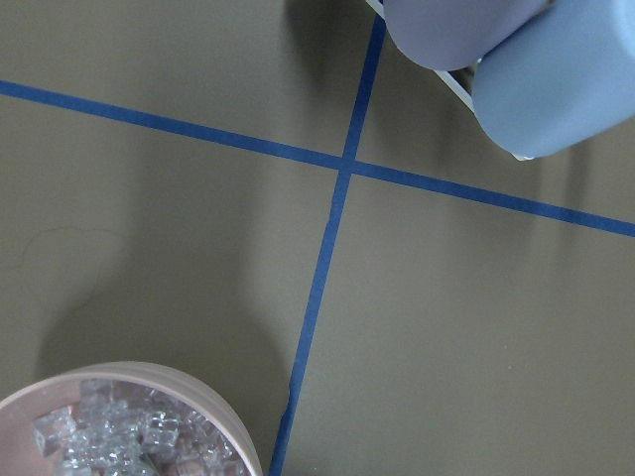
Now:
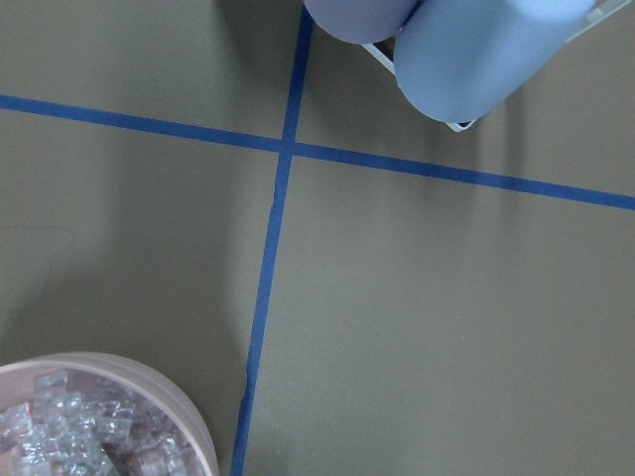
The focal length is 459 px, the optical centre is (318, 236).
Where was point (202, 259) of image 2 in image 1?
[253, 272]
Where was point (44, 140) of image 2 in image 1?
[102, 142]
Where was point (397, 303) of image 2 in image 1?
[446, 329]
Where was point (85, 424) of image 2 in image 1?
[130, 433]
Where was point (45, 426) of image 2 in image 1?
[90, 433]
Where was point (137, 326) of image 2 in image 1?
[183, 335]
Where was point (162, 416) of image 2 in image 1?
[208, 427]
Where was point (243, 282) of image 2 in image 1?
[293, 297]
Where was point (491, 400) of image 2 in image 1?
[533, 431]
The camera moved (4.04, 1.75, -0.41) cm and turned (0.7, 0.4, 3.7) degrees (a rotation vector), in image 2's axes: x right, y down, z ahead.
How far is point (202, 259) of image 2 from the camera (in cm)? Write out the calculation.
Same point in image 1: (253, 272)
Lens distortion: small
Without the rotation = (253, 272) rotated by (-0.7, -0.4, -3.7) degrees = (252, 282)
Shift in x = 252 − 202 = 50 px
Pixels from centre = 252 − 318 = -66 px
Depth = (focal length × move right − pixels from centre × move ahead) ÷ shift = (459 × 4.04 − (-66) × (-0.41)) ÷ 50 = (1854.36 − 27.06) ÷ 50 = 1827.3 ÷ 50 = 36.5 cm
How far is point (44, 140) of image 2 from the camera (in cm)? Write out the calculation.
Same point in image 1: (102, 142)
Lens distortion: small
Without the rotation = (102, 142) rotated by (-0.7, -0.4, -3.7) degrees = (93, 162)
Shift in x = 93 − 44 = 49 px
Pixels from centre = 93 − 318 = -225 px
Depth = (focal length × move right − pixels from centre × move ahead) ÷ shift = (459 × 4.04 − (-225) × (-0.41)) ÷ 49 = (1854.36 − 92.25) ÷ 49 = 1762.11 ÷ 49 = 36.0 cm
